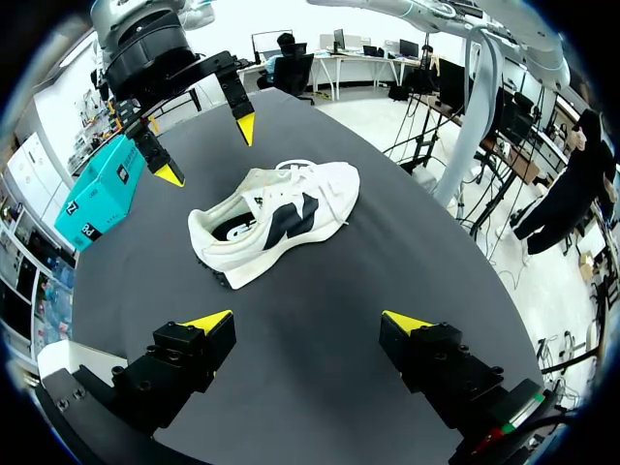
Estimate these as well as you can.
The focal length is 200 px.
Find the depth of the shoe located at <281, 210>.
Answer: about 25 cm
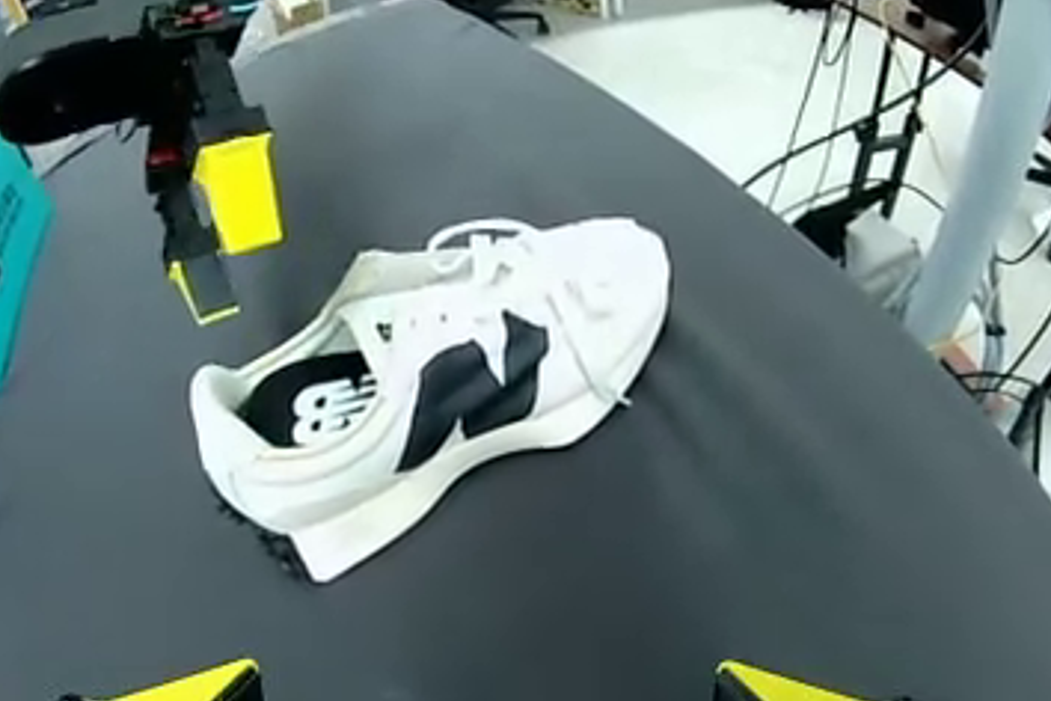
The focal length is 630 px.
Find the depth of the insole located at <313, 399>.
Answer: about 30 cm
